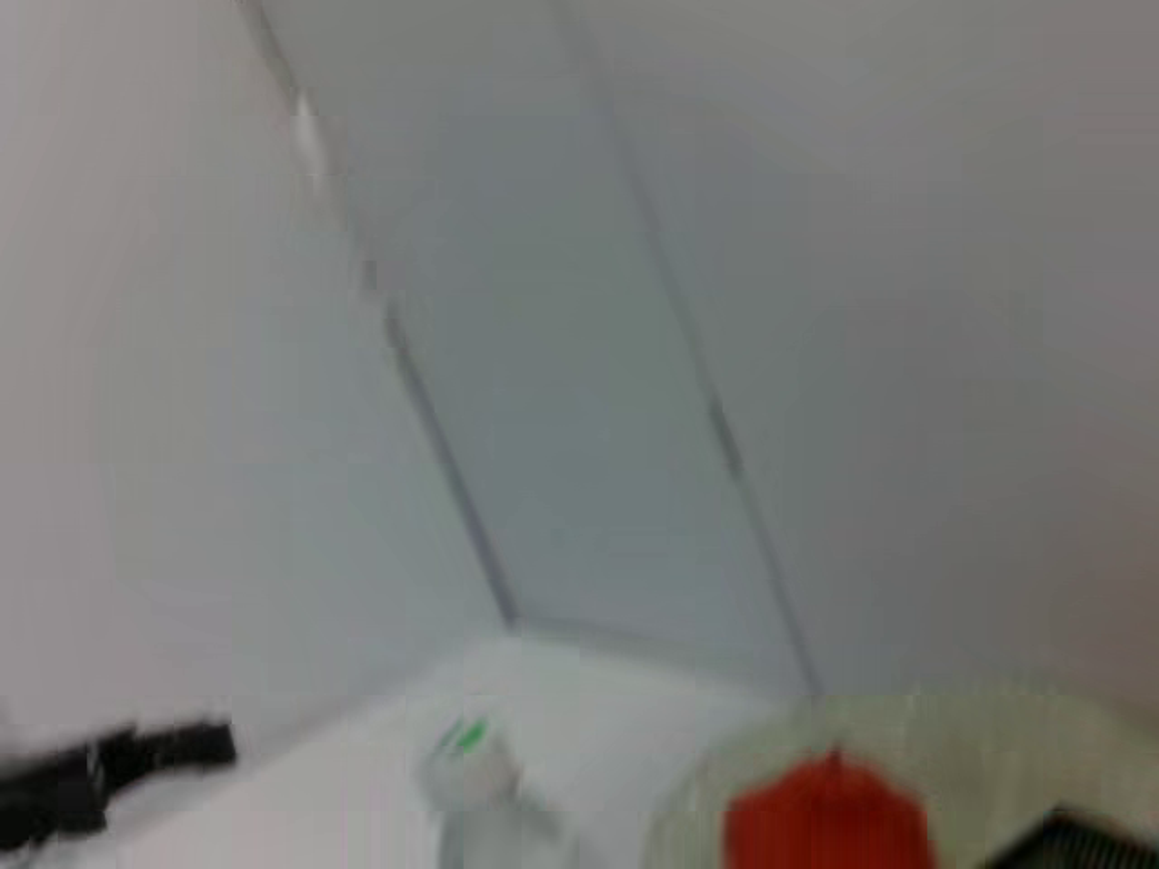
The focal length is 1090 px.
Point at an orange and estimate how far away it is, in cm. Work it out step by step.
Pixel: (830, 826)
Edge pixels: (728, 809), (920, 809)
Span in pixels = 920 - 728 = 192 px
True span: about 8.2 cm
Distance = focal length * true span / span in pixels = 1090 * 8.2 / 192 = 46.6 cm
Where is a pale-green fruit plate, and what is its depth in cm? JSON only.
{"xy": [986, 721], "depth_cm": 52.3}
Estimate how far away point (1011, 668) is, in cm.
54.9
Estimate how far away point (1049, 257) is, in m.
0.440
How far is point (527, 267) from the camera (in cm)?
74.1
